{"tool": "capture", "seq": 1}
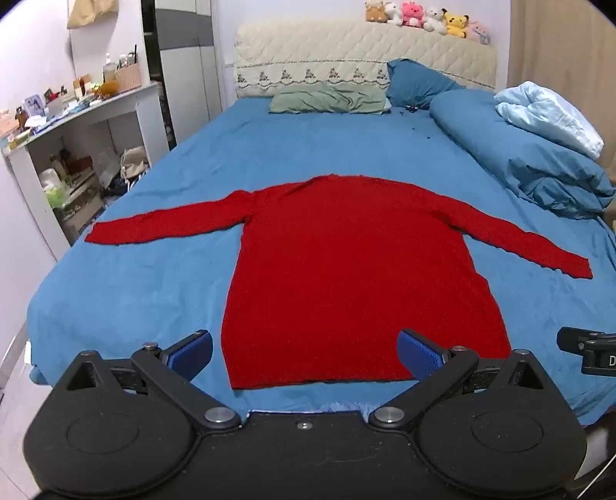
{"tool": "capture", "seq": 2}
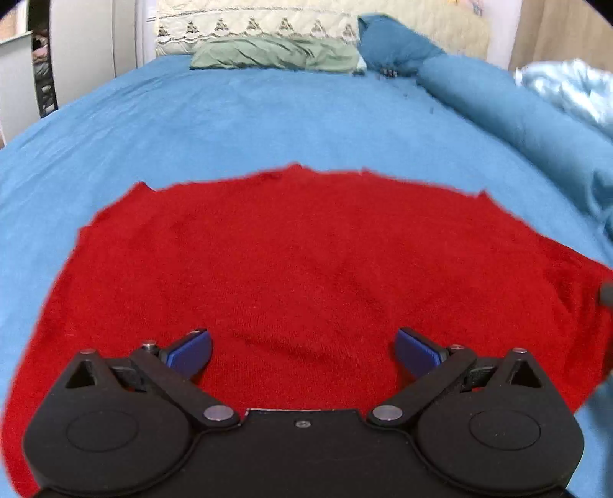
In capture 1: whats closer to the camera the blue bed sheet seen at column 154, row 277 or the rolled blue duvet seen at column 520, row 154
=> The blue bed sheet is nearer.
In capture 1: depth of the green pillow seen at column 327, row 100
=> It's 1077 mm away.
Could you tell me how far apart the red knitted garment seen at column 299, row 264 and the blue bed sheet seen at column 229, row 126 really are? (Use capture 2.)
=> It's about 273 mm.
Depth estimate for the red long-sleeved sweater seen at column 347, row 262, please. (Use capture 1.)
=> Roughly 454 mm.
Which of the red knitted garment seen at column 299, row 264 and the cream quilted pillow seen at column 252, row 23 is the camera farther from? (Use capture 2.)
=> The cream quilted pillow is the more distant one.
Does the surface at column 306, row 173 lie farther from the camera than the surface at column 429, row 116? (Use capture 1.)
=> Nope
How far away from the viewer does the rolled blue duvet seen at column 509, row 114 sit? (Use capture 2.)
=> It's roughly 458 mm from the lens.
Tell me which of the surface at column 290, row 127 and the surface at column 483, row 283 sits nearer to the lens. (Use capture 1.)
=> The surface at column 483, row 283 is in front.
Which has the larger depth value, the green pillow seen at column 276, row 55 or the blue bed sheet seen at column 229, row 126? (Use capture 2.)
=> That's the green pillow.
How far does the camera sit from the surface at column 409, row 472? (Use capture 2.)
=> I'd estimate 41 mm.
